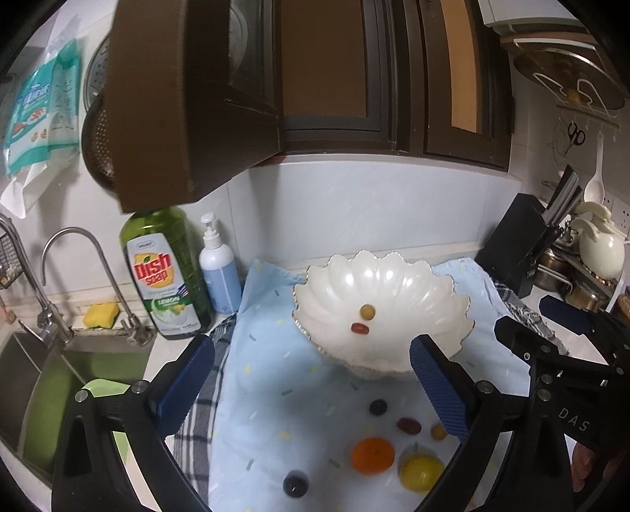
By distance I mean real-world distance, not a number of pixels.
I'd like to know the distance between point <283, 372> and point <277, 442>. 105 mm
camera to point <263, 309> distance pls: 430 mm
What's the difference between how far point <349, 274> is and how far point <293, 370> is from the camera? 139 mm
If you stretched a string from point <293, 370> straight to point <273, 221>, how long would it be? 248 mm
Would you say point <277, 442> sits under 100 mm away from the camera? no
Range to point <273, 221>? 416 mm
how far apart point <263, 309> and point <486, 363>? 400 mm
